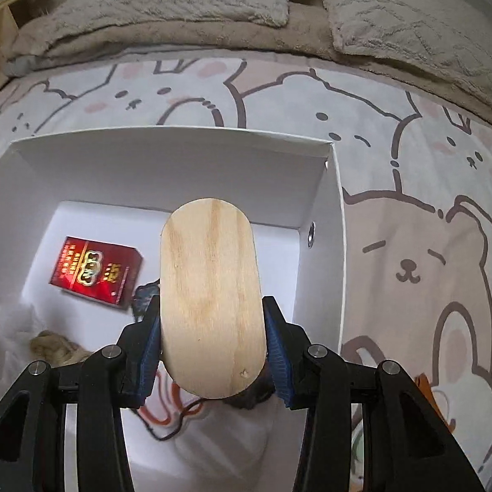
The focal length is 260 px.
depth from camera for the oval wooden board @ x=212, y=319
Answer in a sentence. The camera is 97 millimetres from the oval wooden board @ x=212, y=319.
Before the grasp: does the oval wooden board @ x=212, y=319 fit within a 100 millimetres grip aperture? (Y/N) Y.
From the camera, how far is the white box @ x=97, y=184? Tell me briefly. Roughly 242 millimetres from the viewpoint.
